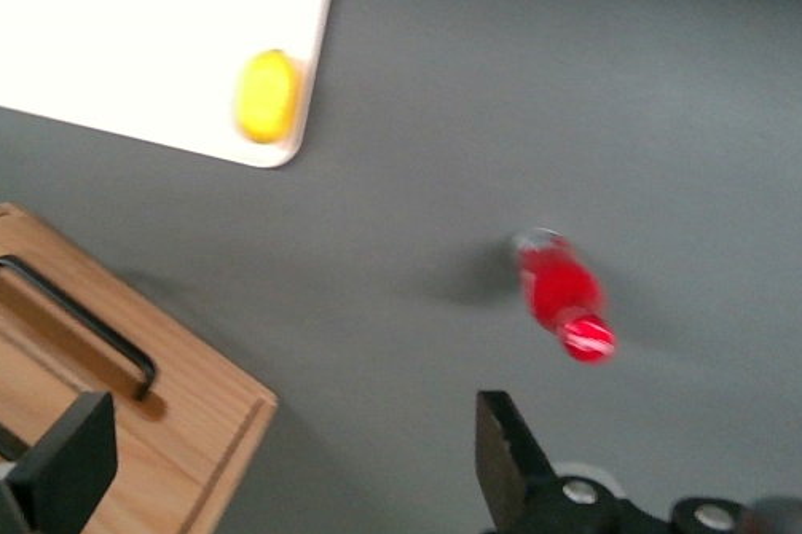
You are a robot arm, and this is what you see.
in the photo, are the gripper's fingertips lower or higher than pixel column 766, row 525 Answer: higher
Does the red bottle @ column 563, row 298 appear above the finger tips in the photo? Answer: yes
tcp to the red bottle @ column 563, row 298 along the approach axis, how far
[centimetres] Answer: 25.3
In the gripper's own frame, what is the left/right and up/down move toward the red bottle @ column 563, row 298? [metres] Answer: right: 0.166, then down: 0.051
